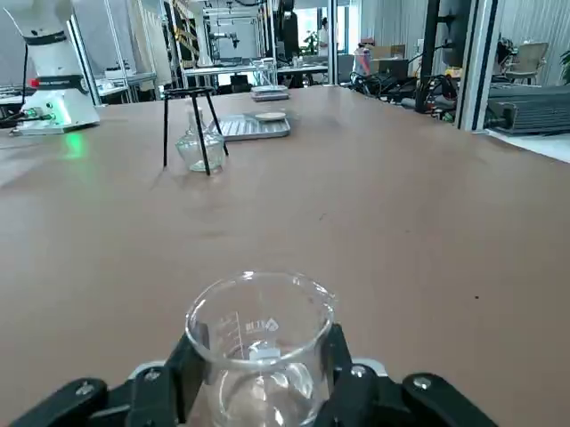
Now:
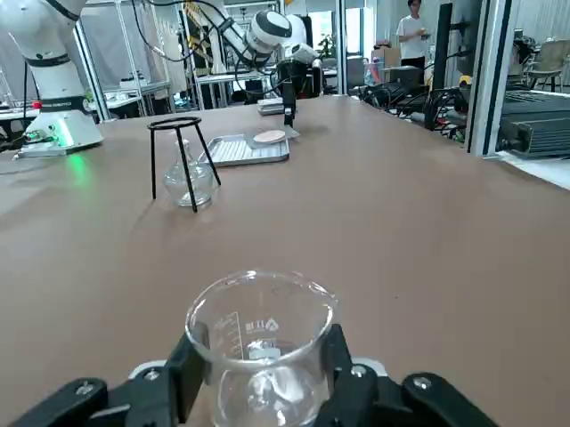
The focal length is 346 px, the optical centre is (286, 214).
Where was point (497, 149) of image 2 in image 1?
[484, 125]
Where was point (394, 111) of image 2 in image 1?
[385, 98]
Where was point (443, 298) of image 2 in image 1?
[447, 231]
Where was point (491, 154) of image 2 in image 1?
[479, 130]
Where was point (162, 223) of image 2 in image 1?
[178, 184]
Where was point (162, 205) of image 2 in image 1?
[174, 170]
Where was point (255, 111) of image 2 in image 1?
[248, 98]
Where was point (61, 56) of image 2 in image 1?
[57, 33]
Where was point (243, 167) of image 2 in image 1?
[247, 142]
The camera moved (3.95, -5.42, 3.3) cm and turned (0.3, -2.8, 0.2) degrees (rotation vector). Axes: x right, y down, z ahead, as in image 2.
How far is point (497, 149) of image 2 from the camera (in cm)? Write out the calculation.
In image 1: (484, 125)
Lens distortion: small
With the camera's turn undone = (484, 125) rotated by (-0.3, 2.8, -0.2) degrees = (506, 124)
Parallax in y = 124 - 149 = -25 px
Pixels from centre = 124 - 214 = -90 px
Depth = (focal length × move down - pixels from centre × move ahead) / parallax = (346 × (-5.42) - (-90) × 3.3) / (-25) = (-1875.32 - (-297)) / (-25) = -1578.32 / (-25) = 63.1 cm
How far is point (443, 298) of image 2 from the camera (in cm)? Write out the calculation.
In image 1: (447, 231)
Lens distortion: small
With the camera's turn undone = (447, 231) rotated by (-0.3, 2.8, -0.2) degrees = (468, 233)
Parallax in y = 233 - 298 = -65 px
Pixels from centre = 233 - 214 = 19 px
Depth = (focal length × move down - pixels from centre × move ahead) / parallax = (346 × (-5.42) - 19 × 3.3) / (-65) = (-1875.32 - 62.7) / (-65) = -1938.02 / (-65) = 29.8 cm
